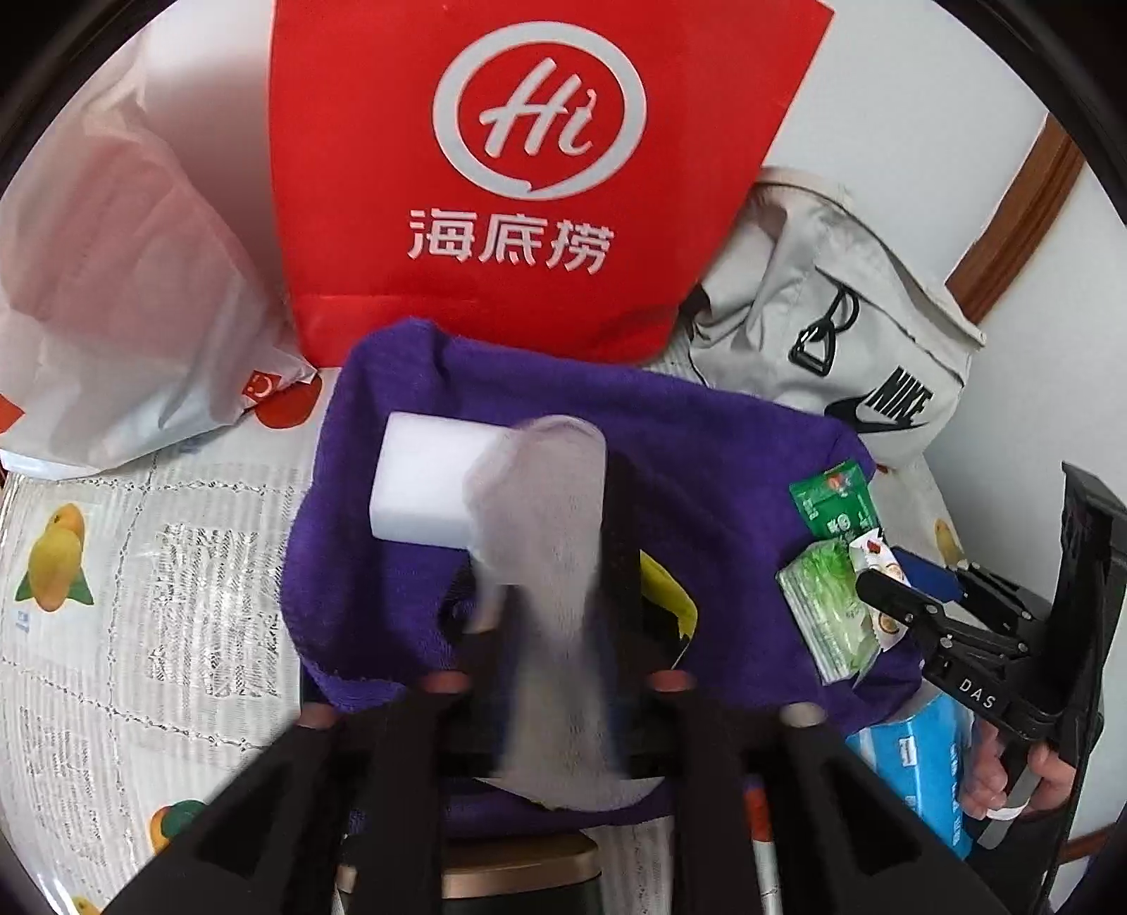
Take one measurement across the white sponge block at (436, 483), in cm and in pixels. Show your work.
Physical size ≈ 5.5 cm
Edges: (423, 545), (450, 419)
Size in the image = √((450 − 423)² + (545 − 419)²) = 129 px
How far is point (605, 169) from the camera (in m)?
0.15
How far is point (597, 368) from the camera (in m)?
0.23
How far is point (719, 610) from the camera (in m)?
0.21
